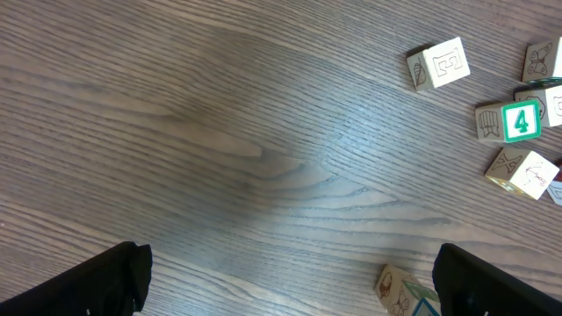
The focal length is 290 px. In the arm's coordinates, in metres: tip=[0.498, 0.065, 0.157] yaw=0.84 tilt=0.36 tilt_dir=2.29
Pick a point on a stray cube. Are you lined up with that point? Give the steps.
Stray cube: at (507, 121)
Where the gripper would land: (273, 179)
Gap right in the picture: about 0.186 m
Gap up in the picture: about 0.052 m
Picture right, in the arm's axes = (cos(yaw), sin(yaw)) = (cos(0.84), sin(0.84)) = (0.667, 0.745)
Picture up, in the arm's axes = (-sin(yaw), cos(yaw)) = (-0.745, 0.667)
Move = gap right * picture right + gap up * picture up = 0.186 * (0.667, 0.745) + 0.052 * (-0.745, 0.667) = (0.085, 0.173) m
Goal = tip + move = (0.498, 0.065) + (0.085, 0.173) = (0.583, 0.238) m
Distance to move = sqrt(0.085^2 + 0.173^2) = 0.193 m
Lined up (within 0.02 m)? 0.193 >= 0.02, so no
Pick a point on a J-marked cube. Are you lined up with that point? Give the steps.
J-marked cube: at (437, 66)
Where the gripper would land: (273, 179)
Gap right in the picture: about 0.126 m
Gap up in the picture: about 0.094 m
Picture right, in the arm's axes = (cos(yaw), sin(yaw)) = (cos(0.84), sin(0.84)) = (0.667, 0.745)
Picture up, in the arm's axes = (-sin(yaw), cos(yaw)) = (-0.745, 0.667)
Move = gap right * picture right + gap up * picture up = 0.126 * (0.667, 0.745) + 0.094 * (-0.745, 0.667) = (0.014, 0.157) m
Goal = tip + move = (0.498, 0.065) + (0.014, 0.157) = (0.512, 0.222) m
Distance to move = sqrt(0.014^2 + 0.157^2) = 0.158 m
Lined up (within 0.02 m)? 0.158 >= 0.02, so no
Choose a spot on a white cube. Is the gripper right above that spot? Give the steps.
White cube: at (547, 96)
Where the gripper would land: (273, 179)
Gap right in the picture: about 0.214 m
Gap up in the picture: about 0.072 m
Picture right, in the arm's axes = (cos(yaw), sin(yaw)) = (cos(0.84), sin(0.84)) = (0.667, 0.745)
Picture up, in the arm's axes = (-sin(yaw), cos(yaw)) = (-0.745, 0.667)
Move = gap right * picture right + gap up * picture up = 0.214 * (0.667, 0.745) + 0.072 * (-0.745, 0.667) = (0.089, 0.207) m
Goal = tip + move = (0.498, 0.065) + (0.089, 0.207) = (0.587, 0.272) m
Distance to move = sqrt(0.089^2 + 0.207^2) = 0.225 m
Lined up (within 0.02 m)? 0.225 >= 0.02, so no
